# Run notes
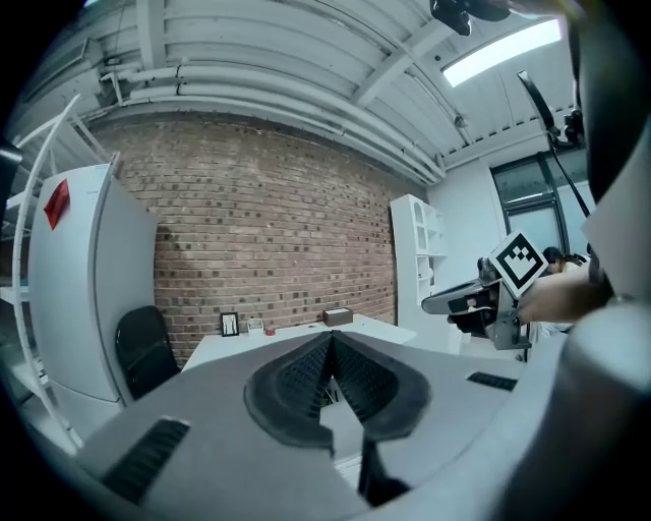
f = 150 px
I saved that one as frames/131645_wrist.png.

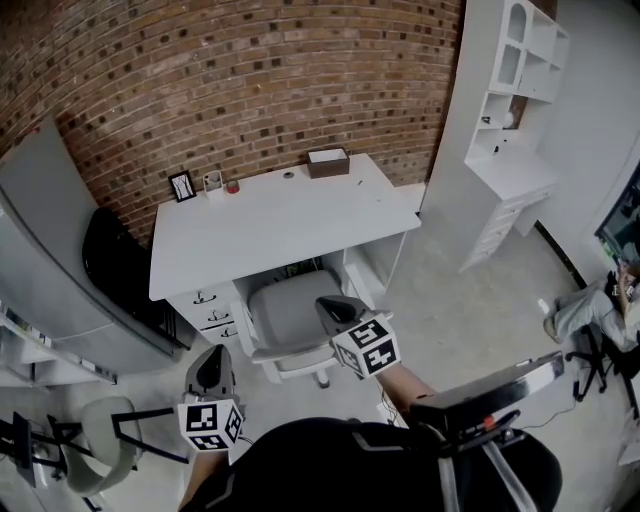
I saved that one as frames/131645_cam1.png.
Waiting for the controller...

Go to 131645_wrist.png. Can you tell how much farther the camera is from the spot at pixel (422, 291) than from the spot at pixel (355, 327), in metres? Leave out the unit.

0.49

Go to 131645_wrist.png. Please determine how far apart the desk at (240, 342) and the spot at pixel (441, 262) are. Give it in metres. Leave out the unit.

2.57

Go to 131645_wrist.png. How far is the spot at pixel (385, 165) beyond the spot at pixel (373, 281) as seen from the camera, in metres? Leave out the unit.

0.31

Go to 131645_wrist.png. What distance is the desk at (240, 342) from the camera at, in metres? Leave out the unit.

0.75

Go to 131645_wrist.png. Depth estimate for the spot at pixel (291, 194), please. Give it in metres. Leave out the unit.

1.14

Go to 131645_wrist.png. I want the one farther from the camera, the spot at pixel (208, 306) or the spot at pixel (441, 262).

spot at pixel (441, 262)

